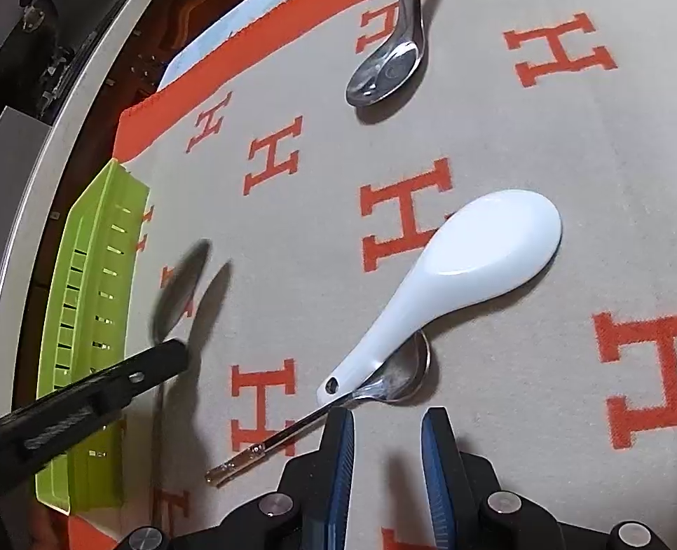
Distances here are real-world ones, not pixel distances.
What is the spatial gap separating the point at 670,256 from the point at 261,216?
20.6 centimetres

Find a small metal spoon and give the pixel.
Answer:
(355, 397)

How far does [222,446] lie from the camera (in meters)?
0.208

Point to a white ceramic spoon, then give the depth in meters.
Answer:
(470, 272), 0.140 meters

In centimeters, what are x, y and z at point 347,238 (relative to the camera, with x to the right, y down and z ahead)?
(0.4, -1.7, 19.8)

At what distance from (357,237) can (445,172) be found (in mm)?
49

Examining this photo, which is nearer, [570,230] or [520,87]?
[570,230]

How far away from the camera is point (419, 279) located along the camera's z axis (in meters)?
0.149

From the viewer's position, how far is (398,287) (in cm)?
15.6

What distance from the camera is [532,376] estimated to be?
129mm

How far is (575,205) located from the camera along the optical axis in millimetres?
138

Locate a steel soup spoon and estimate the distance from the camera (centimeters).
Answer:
[392,45], 21.8 centimeters

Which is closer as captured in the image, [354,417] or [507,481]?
[507,481]

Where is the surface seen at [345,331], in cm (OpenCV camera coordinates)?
(0.3, 2.4, 18.2)

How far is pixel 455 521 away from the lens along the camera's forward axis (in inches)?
2.63

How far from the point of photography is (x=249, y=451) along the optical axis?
0.637 feet

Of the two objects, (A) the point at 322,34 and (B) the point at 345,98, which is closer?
(B) the point at 345,98

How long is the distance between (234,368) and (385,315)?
10.2 centimetres

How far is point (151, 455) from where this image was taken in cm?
25.0

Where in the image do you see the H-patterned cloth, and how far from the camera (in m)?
(644, 173), 0.124 m
